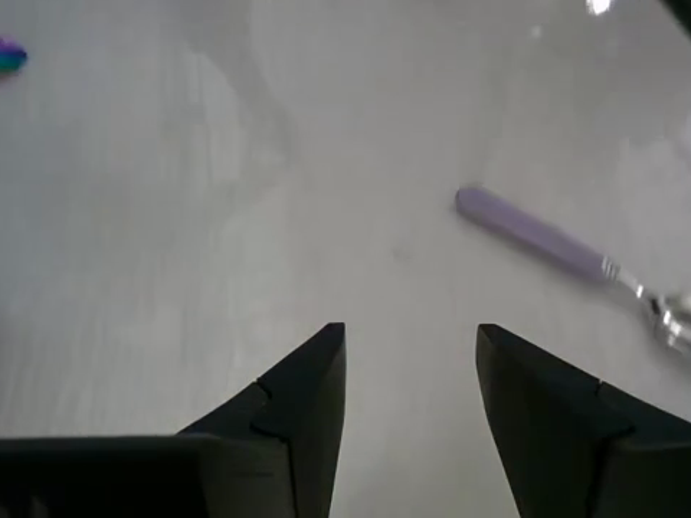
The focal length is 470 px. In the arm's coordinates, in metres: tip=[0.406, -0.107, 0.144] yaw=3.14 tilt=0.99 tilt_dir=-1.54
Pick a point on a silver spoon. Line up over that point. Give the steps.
Silver spoon: pixel (616, 274)
Where the gripper would land: (409, 473)
Gap right in the image ≈ 0.116 m
Gap up in the image ≈ 0.093 m
Image right, in the arm's axes = (cos(yaw), sin(yaw)) = (cos(3.14), sin(3.14)) = (-1.000, 0.002)
Image up, in the arm's axes = (-sin(yaw), cos(yaw)) = (-0.002, -1.000)
Move = gap right · image right + gap up · image up = 0.116 · (-1.000, 0.002) + 0.093 · (-0.002, -1.000) = (-0.116, -0.093) m
New position = tip + move = (0.406, -0.107) + (-0.116, -0.093) = (0.290, -0.200) m
Length of the move = √((-0.116)² + (-0.093)²) = 0.149 m
Lined up already (within 0.02 m)? 0.149 ≥ 0.02, so no
